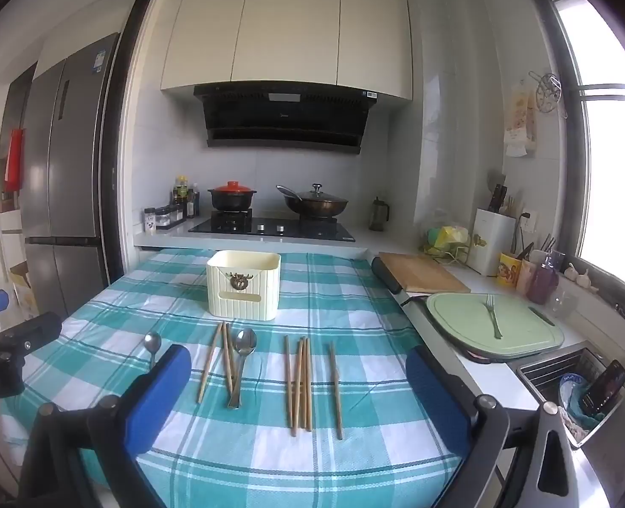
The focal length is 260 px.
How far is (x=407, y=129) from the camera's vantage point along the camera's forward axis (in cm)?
115.4

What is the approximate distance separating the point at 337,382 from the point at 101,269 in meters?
1.175

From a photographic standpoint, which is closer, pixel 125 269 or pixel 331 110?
pixel 125 269

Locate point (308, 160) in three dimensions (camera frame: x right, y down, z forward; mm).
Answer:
(-17, -556, 1491)

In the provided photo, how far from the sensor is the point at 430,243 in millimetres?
1015

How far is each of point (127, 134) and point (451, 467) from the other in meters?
1.357

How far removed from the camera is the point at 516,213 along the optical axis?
794mm

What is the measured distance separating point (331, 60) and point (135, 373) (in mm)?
1365

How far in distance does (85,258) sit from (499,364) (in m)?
1.563

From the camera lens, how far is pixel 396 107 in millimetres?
1231

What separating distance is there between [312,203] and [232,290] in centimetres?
71.3

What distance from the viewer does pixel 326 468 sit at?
23.8cm

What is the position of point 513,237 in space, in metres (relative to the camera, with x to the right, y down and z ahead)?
(0.803, -0.078, 0.810)

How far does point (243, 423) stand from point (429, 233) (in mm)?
992

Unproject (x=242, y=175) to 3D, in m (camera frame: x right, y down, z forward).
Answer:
(-0.418, -0.477, 1.489)

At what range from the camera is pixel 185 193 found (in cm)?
135.4

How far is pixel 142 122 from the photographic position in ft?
2.911

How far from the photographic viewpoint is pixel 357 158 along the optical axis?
1498mm

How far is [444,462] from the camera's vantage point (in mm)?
233

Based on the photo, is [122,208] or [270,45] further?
[270,45]

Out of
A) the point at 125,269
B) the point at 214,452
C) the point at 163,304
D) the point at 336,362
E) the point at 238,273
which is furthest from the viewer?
the point at 125,269

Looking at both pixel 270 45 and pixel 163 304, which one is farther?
pixel 270 45

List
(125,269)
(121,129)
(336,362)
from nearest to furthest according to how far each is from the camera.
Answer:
1. (336,362)
2. (121,129)
3. (125,269)
